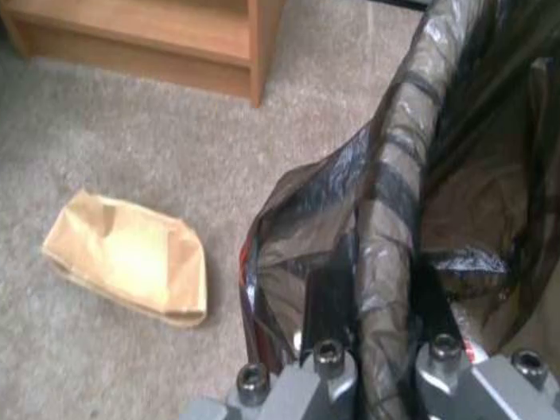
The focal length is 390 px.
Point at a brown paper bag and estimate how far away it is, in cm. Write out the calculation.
Location: (134, 254)
Opposite edges: (54, 224), (205, 283)
Span in pixels = sqrt((205 - 54)^2 + (283 - 224)^2) = 162 px
Real span ≈ 18.0 cm
Distance = focal length * real span / span in pixels = 390 * 18.0 / 162 = 43.3 cm
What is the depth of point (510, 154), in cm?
21.0
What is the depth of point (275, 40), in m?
0.742
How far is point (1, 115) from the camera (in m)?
0.575
